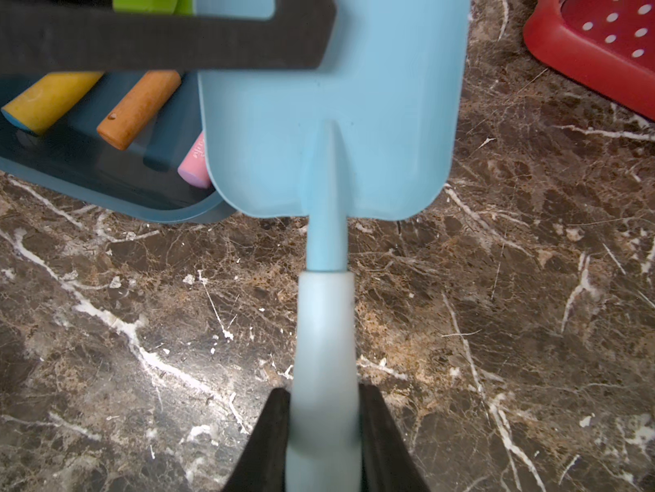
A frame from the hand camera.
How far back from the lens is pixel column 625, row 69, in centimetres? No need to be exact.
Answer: 23 cm
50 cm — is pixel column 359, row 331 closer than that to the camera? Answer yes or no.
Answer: yes
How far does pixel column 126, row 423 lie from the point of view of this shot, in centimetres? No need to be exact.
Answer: 22 cm
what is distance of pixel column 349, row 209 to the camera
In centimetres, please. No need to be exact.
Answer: 9 cm
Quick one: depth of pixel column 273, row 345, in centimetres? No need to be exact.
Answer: 23 cm
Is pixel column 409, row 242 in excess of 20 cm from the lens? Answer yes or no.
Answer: yes
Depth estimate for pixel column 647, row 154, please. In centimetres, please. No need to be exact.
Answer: 26 cm
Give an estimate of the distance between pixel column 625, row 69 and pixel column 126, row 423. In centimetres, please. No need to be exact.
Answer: 50 cm
